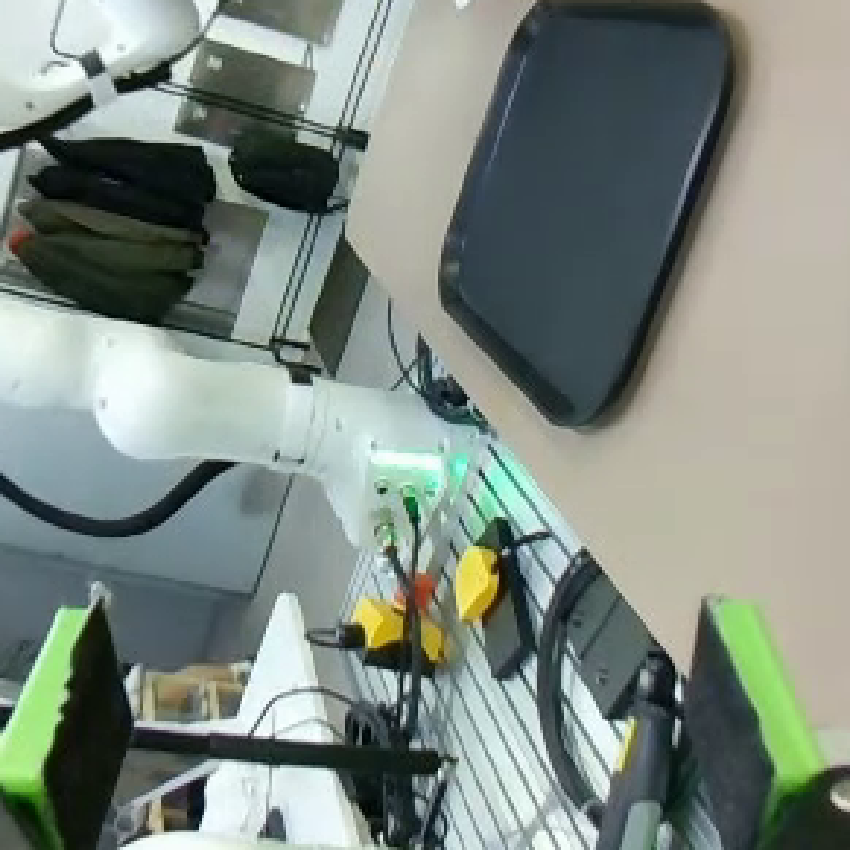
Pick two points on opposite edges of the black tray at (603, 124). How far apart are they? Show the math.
Physical size: about 26.3 cm
Edge pixels: (519, 383), (646, 1)
Size in the image = sqrt((646 - 519)^2 + (383 - 1)^2) = 403 px
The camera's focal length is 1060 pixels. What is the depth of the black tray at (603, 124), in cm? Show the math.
Depth = focal length * physical size / size in the image = 1060 * 26.3 / 403 = 69.2 cm
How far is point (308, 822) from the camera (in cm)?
112.6
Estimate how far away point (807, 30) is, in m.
0.487
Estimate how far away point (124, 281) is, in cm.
401.6
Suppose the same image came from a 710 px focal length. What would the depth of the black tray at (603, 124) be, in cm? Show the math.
Depth = focal length * physical size / size in the image = 710 * 26.3 / 403 = 46.3 cm
